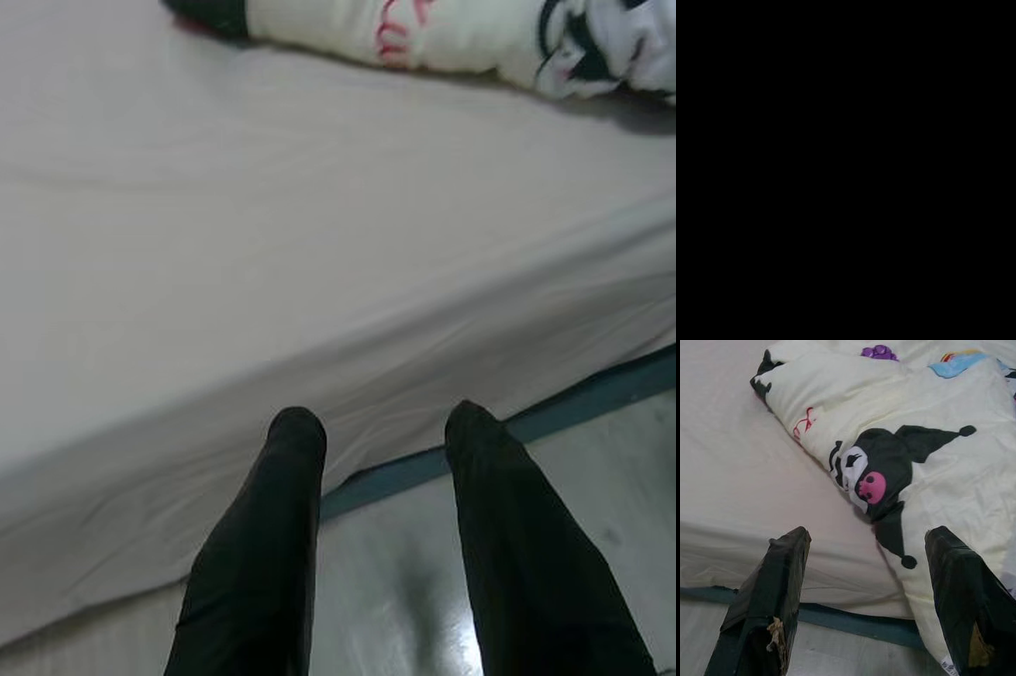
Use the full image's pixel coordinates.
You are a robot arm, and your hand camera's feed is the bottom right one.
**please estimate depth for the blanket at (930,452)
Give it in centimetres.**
32.7

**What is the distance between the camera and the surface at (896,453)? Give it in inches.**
13.3

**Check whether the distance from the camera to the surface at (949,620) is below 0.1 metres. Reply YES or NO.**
YES

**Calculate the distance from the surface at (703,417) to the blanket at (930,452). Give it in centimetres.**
43.6

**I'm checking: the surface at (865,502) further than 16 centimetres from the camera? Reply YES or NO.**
YES

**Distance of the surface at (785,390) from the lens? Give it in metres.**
0.466

